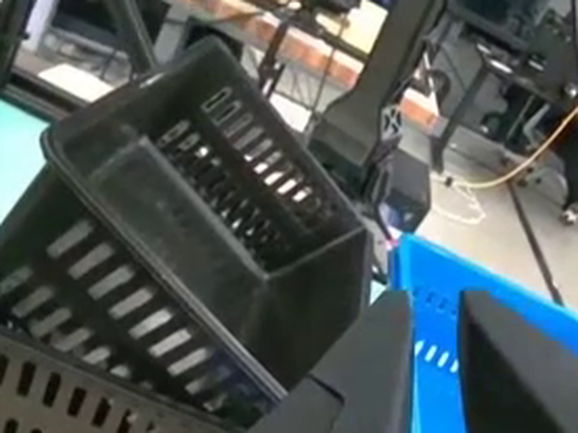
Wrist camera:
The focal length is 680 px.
closest to cam between the spot at [403, 11] and the spot at [520, 268]? Use a full sentence.

In the comparison between the spot at [403, 11] and the spot at [520, 268], the closer to the camera is the spot at [403, 11].

The spot at [3, 172] is how far from the spot at [403, 11]? Round it. Use a full sentence.

The spot at [403, 11] and the spot at [3, 172] are 37 cm apart.

Camera-to-spot at [315, 316] range? Round it. Use a full sentence.

In this image, the depth of the spot at [315, 316] is roughly 27 cm.

Work out how far the spot at [3, 172] is from the camera's viewpoint. Round it. Use a full sentence.

The range from the camera to the spot at [3, 172] is 60 cm.

Can you estimate how far the spot at [520, 268] is from the spot at [507, 49]? Round it. Use a full sentence.

From the spot at [507, 49] to the spot at [520, 268] it is 164 cm.

I'd like to know which is nearer the camera: the spot at [28, 17] or the spot at [262, 222]. Use a full sentence.

Of the spot at [28, 17] and the spot at [262, 222], the one in front from the camera's view is the spot at [262, 222].

Find the distance between the spot at [507, 49] and the camera. Round it. Tell me briefly.

The spot at [507, 49] sits 413 cm from the camera.

